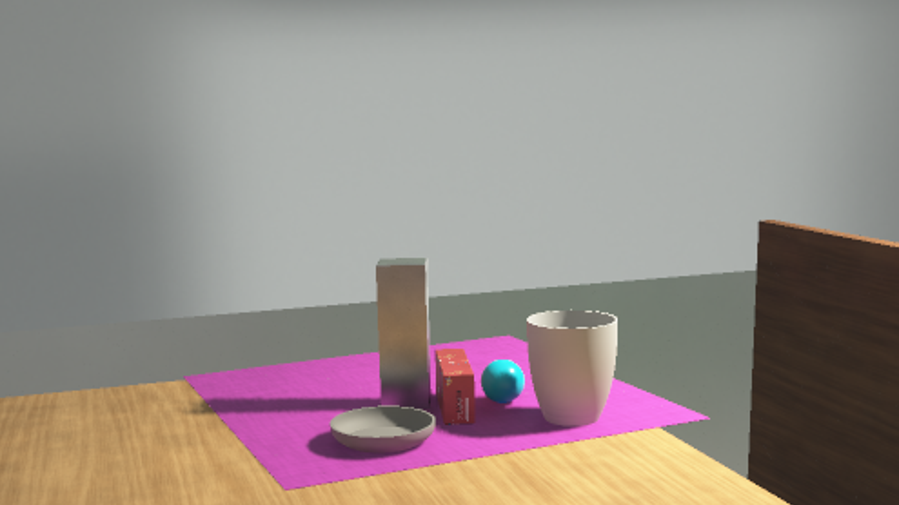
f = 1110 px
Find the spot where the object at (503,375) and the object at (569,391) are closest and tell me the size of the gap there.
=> approx. 2.8 centimeters
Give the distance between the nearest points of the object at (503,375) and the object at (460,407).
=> approx. 1.3 centimeters
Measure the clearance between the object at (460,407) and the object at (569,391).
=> approx. 5.2 centimeters
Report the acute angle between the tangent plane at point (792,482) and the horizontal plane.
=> approx. 90 deg
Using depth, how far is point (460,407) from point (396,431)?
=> approx. 6.5 centimeters
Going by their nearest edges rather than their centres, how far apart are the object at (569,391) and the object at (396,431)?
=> approx. 10.0 centimeters
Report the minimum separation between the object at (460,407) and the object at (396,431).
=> approx. 2.3 centimeters
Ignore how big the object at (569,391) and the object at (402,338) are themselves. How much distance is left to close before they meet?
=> approx. 9.8 centimeters
